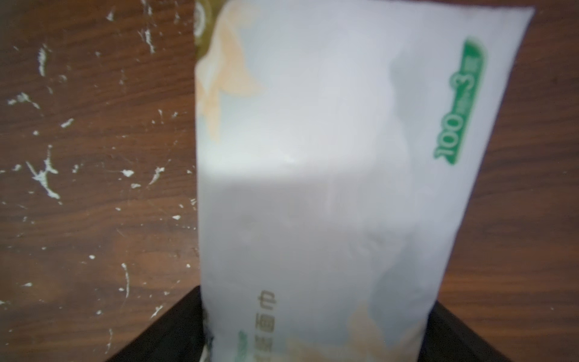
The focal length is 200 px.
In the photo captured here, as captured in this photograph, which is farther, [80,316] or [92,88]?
[80,316]

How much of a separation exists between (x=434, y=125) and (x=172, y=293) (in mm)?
176

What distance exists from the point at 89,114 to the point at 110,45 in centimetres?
4.1

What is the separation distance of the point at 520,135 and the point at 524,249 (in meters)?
0.06

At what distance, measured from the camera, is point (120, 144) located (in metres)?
0.13

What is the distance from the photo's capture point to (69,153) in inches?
5.11

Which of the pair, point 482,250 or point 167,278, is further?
point 167,278

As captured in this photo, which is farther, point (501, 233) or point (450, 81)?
point (501, 233)

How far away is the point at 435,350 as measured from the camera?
0.221 feet

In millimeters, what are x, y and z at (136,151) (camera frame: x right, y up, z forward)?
(-100, 18, 126)

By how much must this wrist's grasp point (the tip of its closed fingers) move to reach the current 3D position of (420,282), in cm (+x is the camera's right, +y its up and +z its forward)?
(3.6, 2.3, -3.5)

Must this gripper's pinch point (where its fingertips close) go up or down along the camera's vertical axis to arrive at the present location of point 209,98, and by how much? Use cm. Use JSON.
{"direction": "up", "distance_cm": 7.1}

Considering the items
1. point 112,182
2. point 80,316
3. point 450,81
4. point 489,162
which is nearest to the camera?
point 450,81

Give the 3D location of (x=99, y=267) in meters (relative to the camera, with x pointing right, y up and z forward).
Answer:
(-0.141, -0.057, 0.144)

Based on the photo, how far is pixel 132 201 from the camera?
132mm

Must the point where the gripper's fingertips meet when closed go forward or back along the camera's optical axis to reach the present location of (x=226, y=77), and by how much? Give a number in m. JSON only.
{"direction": "back", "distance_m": 0.042}

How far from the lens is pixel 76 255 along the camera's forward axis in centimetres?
14.4

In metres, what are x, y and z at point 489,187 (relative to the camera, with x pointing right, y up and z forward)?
(0.105, -0.003, 0.111)

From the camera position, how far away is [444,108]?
2.08 inches

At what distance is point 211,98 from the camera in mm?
54

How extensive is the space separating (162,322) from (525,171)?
180mm

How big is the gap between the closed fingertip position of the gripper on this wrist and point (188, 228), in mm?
84

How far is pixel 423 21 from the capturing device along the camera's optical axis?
5.1 cm

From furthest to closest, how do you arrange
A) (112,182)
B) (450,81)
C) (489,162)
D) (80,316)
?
1. (80,316)
2. (112,182)
3. (489,162)
4. (450,81)

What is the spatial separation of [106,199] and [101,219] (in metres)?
0.01

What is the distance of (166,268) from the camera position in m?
0.14

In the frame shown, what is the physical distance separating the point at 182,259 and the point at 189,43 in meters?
0.12
